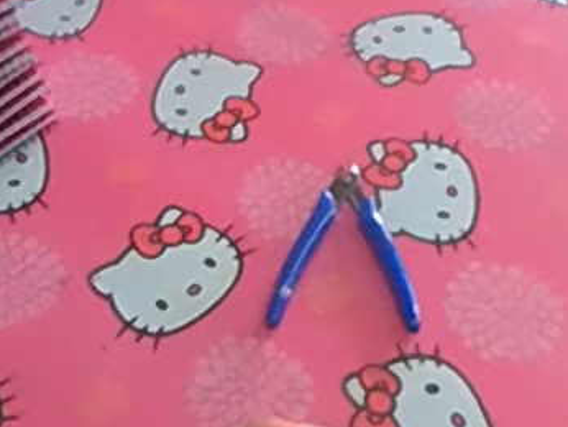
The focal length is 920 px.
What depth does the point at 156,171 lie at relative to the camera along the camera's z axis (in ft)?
1.96

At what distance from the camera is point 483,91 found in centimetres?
63.3

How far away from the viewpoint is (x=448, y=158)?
0.60 m

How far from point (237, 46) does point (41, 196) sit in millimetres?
178

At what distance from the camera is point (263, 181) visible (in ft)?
1.94

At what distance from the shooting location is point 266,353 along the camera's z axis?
51.9 cm

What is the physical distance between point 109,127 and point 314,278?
179 millimetres

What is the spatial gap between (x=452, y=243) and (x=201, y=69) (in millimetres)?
220

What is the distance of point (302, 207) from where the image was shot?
576 mm

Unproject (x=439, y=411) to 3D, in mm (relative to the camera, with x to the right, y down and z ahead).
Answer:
(84, 105, 499)

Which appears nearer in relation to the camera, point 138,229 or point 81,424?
point 81,424

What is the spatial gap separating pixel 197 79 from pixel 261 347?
0.21 metres

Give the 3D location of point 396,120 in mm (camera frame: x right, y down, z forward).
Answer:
(77, -63, 618)

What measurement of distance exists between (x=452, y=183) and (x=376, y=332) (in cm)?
12.1

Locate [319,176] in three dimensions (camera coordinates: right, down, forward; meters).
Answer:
(0.023, -0.024, 0.592)

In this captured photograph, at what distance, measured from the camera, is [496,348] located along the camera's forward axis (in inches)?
20.41

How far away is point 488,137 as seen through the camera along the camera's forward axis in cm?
61.1

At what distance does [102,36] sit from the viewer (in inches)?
26.38

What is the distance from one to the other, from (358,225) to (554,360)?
140mm
